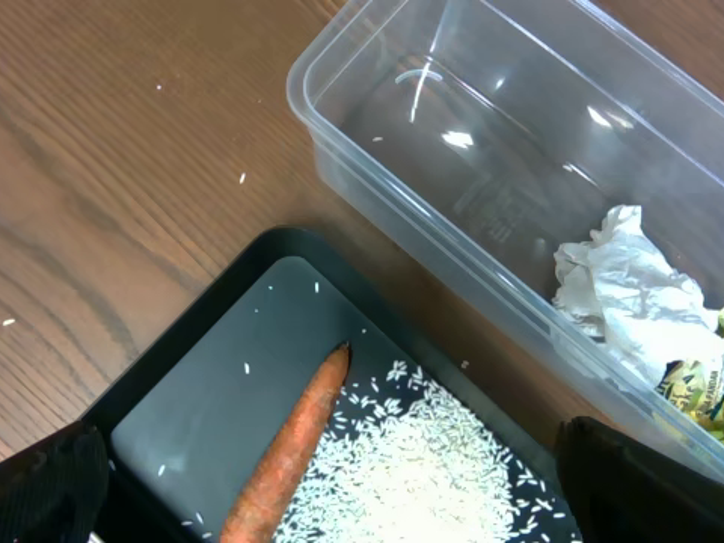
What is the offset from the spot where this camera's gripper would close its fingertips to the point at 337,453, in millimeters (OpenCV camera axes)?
(-7, 73, 192)

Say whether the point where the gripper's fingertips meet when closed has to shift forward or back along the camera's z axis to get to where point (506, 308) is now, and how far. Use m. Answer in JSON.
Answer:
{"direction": "forward", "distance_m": 0.160}

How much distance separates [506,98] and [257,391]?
0.24 meters

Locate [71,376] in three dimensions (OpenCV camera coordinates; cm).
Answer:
(-17.4, 6.3, 28.1)

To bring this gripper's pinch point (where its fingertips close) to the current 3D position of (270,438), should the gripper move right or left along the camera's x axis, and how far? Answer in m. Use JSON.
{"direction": "left", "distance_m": 0.046}

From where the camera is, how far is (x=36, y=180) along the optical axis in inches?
11.59

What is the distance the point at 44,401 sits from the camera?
277 mm

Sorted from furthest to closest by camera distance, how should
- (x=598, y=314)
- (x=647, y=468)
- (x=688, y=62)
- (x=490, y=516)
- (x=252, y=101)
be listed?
(x=688, y=62), (x=252, y=101), (x=490, y=516), (x=598, y=314), (x=647, y=468)

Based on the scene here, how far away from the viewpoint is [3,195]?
0.29m

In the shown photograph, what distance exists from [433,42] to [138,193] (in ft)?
0.70

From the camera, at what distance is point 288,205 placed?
0.31 meters

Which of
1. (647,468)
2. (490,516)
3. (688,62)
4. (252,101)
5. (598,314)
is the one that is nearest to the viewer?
(647,468)

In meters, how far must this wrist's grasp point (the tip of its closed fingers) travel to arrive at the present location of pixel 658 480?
0.06

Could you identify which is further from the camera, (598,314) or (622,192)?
(622,192)

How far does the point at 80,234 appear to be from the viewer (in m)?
0.29

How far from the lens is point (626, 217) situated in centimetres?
30.2

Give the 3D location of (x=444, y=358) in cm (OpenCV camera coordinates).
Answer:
(4.8, 5.2, 29.6)

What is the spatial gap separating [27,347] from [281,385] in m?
0.15

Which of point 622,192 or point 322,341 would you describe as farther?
point 622,192

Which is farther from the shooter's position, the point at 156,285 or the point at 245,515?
the point at 156,285

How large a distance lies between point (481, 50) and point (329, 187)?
4.83 inches

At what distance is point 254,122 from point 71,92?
4.75 inches

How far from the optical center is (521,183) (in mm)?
324

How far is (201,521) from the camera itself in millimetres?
274

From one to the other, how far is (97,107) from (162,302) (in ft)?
0.44

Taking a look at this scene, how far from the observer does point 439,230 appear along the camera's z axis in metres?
0.22

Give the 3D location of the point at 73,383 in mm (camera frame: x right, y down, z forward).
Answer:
(-173, 67, 280)
